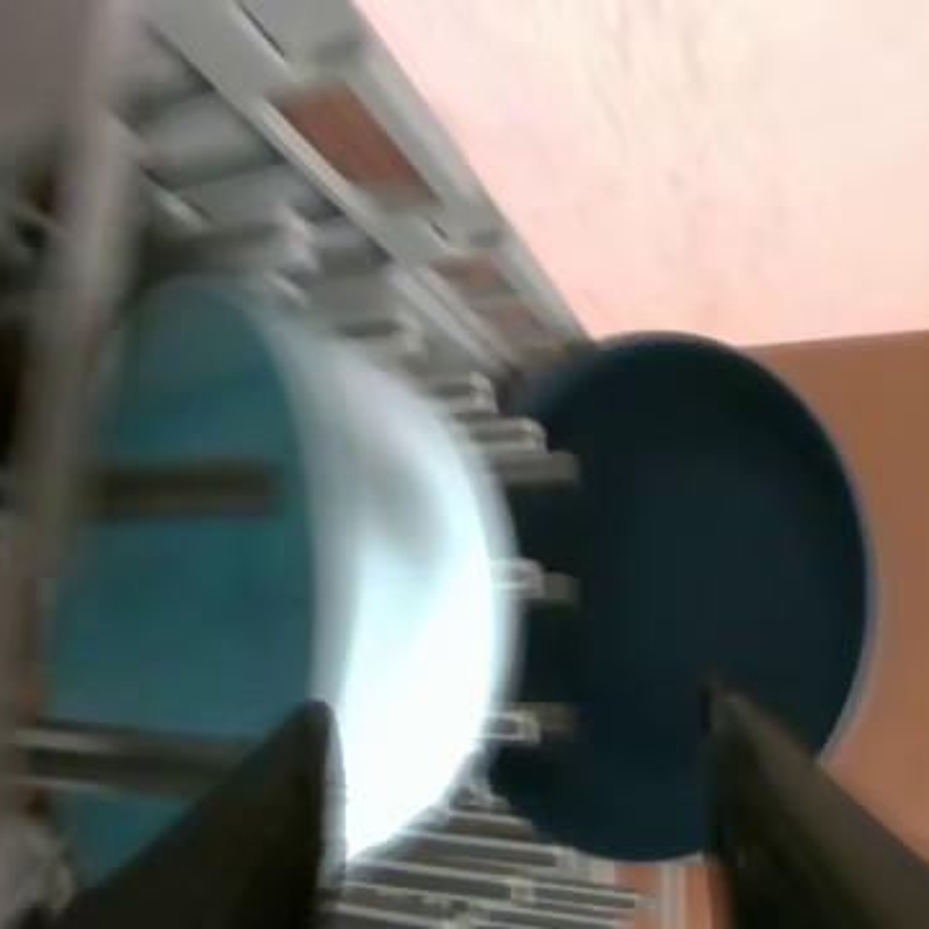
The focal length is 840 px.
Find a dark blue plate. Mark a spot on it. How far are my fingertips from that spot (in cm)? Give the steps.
Where the fingertips would meet: at (501, 768), depth ≈ 9.5 cm
Dark blue plate: at (703, 532), depth ≈ 34.4 cm
Forward = object depth − fingertip depth = 34.4 − 9.5 = 24.9 cm
Right of the fingertips ≈ 8.2 cm
Down from the fingertips ≈ -0.5 cm
Straight-line distance = √(forward² + right² + down²) = √(24.9² + 8.2² + (-0.5)²) = 26.2 cm
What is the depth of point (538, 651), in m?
0.364
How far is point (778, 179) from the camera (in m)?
0.447
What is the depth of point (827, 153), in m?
0.427
